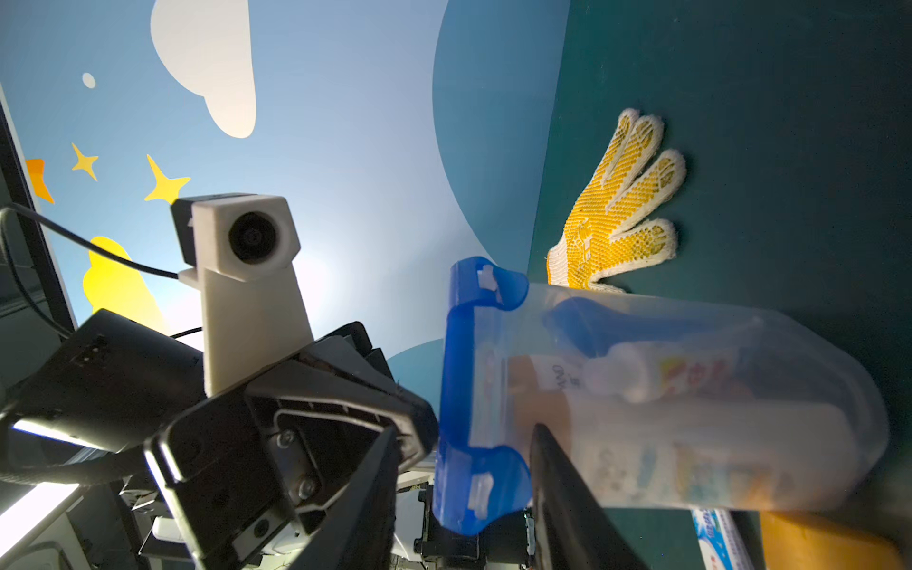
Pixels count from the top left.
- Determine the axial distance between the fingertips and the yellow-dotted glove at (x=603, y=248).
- Still 20.7 cm.
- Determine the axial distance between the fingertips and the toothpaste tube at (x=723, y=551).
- Still 1.6 cm.
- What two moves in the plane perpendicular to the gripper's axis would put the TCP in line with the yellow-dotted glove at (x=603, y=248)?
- Aligning the claw with the yellow-dotted glove at (x=603, y=248) in the end effector's frame takes 13.2 cm right and 2.8 cm down.
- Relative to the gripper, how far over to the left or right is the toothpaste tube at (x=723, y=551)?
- 12.2 cm right to line up with the toothpaste tube at (x=723, y=551).
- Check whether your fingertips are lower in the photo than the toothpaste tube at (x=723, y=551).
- No.
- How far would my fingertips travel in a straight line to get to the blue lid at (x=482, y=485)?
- Estimated at 1.1 cm.
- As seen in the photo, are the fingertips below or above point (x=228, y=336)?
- In the photo, the fingertips are below point (x=228, y=336).
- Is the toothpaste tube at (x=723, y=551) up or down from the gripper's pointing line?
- To aim directly at the toothpaste tube at (x=723, y=551), the end effector must shift, in its own frame, down.
